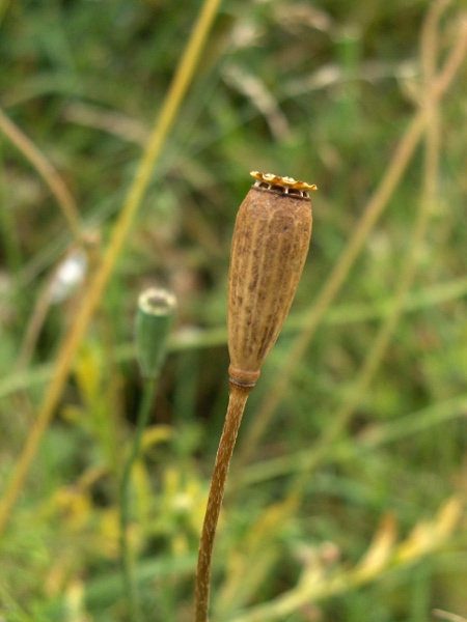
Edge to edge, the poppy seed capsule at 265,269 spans 0.7 cm.
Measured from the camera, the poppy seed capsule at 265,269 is 11.9 cm away.
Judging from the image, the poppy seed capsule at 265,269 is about 2.0 cm long.
